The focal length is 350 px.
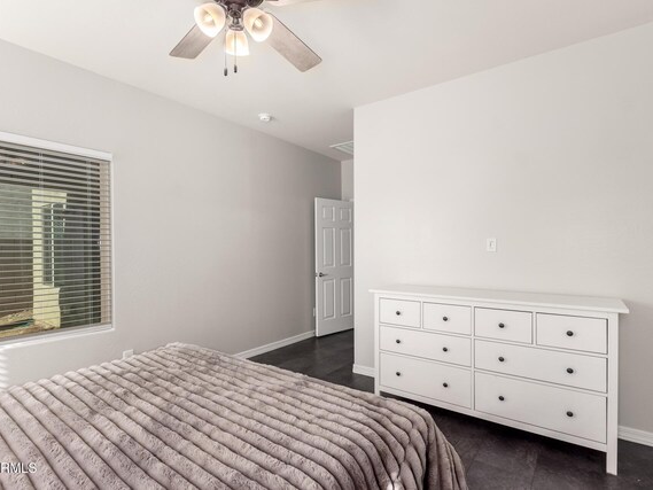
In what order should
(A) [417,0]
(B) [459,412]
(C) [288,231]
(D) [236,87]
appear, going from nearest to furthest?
(A) [417,0], (B) [459,412], (D) [236,87], (C) [288,231]

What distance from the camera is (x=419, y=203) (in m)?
3.14

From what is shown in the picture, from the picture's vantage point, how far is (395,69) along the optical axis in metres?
2.72

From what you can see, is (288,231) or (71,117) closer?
(71,117)

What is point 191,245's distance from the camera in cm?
342

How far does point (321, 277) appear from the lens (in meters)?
4.78

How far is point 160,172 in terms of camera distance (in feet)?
10.4

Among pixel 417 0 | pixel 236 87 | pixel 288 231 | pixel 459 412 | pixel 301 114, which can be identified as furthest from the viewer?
pixel 288 231

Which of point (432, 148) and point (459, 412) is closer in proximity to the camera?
point (459, 412)

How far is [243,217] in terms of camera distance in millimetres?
3942

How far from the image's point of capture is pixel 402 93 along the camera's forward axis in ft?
10.5

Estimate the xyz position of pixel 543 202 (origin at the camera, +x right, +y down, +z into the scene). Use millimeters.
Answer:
(1580, -310, 2567)

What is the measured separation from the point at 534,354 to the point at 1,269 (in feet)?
11.4

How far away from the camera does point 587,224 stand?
242cm

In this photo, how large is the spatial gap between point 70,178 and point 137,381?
1.80m

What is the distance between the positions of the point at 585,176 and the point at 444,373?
5.52 ft

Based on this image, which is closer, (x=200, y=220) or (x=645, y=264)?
(x=645, y=264)

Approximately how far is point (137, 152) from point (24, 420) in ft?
7.50

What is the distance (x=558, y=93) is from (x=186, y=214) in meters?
3.23

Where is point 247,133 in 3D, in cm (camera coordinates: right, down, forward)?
(-90, -127, 397)

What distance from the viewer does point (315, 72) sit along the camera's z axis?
2.74m

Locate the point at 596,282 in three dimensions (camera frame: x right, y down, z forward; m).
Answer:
(1.82, 0.25, 2.38)

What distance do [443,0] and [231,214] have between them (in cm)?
271
